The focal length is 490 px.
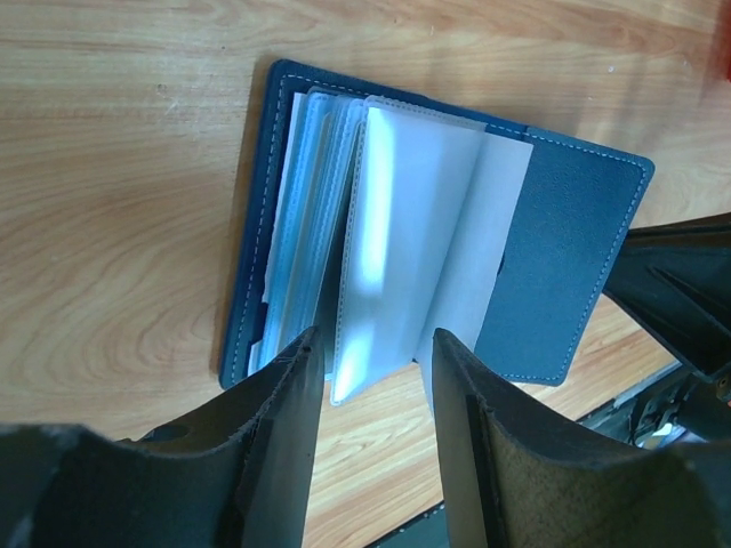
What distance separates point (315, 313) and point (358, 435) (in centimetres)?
8.8

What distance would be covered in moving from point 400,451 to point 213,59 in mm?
199

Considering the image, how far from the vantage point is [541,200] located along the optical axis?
179 mm

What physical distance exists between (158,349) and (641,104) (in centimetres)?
24.9

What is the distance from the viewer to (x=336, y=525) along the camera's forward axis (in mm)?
244

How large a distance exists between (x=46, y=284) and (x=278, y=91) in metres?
0.08

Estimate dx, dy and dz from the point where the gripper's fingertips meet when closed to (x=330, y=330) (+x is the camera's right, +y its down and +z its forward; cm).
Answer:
(-1.5, 0.0, 1.5)

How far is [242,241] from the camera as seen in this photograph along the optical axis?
14.8 centimetres

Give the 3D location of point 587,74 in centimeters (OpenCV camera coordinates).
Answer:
(9.6, -8.7, 21.1)

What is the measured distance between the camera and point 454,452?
10.2cm

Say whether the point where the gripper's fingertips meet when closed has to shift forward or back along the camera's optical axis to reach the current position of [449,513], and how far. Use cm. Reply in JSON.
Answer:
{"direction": "back", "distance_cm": 4.1}

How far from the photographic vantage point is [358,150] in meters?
0.14

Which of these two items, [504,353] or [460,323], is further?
[504,353]

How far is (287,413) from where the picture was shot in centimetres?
8.7

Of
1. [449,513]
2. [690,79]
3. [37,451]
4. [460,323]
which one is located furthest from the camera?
[690,79]

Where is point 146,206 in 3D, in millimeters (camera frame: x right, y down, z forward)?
(-57, -18, 130)

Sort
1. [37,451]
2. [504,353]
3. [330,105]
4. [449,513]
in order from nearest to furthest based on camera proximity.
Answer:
[37,451], [449,513], [330,105], [504,353]

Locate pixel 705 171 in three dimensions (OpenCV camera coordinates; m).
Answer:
(0.231, -0.070, 0.326)

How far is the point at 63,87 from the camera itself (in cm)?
10.9

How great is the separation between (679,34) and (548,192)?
0.459 ft

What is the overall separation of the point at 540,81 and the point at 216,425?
182 mm

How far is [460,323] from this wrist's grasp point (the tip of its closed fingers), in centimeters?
4.4

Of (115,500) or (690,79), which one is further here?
(690,79)

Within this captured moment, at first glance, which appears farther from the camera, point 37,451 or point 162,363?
point 162,363

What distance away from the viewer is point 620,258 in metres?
0.22

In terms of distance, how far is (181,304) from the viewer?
14.7 centimetres

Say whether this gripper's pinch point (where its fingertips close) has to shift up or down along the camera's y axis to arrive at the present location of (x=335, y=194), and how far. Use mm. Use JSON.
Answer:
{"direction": "up", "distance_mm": 42}
